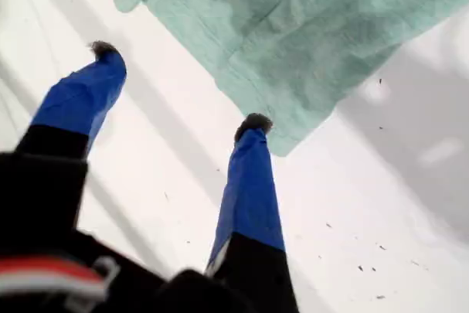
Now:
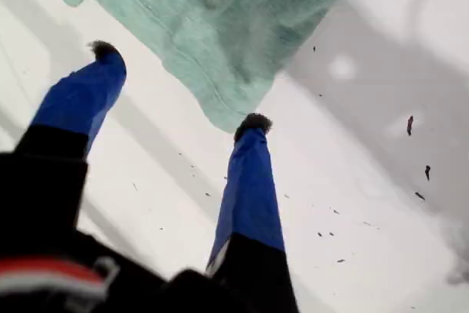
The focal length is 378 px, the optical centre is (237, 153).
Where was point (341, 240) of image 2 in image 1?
[384, 277]
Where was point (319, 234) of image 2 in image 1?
[360, 268]
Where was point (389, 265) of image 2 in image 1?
[432, 307]
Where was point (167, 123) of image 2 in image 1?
[209, 139]
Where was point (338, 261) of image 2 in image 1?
[377, 297]
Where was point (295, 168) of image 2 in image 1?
[342, 198]
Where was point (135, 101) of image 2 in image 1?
[179, 115]
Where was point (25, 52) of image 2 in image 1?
[71, 56]
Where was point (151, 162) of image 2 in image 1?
[188, 176]
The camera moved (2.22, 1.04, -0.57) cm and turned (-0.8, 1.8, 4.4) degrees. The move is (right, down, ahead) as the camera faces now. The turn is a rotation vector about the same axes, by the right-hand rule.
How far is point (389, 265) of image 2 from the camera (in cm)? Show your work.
Same point in image 1: (432, 307)
Lens distortion: small
Corrected for the turn = (432, 307) rotated by (0.8, -1.8, -4.4) degrees = (427, 284)
Disparity in x = 427 − 389 = 38 px
Pixels from centre = 427 − 237 = 190 px
Depth = (focal length × move right − pixels from centre × move ahead) ÷ disparity = (378 × 2.22 − 190 × (-0.57)) ÷ 38 = (839.16 − (-108.3)) ÷ 38 = 947.46 ÷ 38 = 24.9 cm
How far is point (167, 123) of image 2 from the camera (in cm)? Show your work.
Same point in image 1: (209, 139)
Lens distortion: small
Corrected for the turn = (209, 139) rotated by (0.8, -1.8, -4.4) degrees = (196, 136)
Disparity in x = 196 − 167 = 29 px
Pixels from centre = 196 − 237 = -41 px
Depth = (focal length × move right − pixels from centre × move ahead) ÷ disparity = (378 × 2.22 − (-41) × (-0.57)) ÷ 29 = (839.16 − 23.37) ÷ 29 = 815.79 ÷ 29 = 28.1 cm
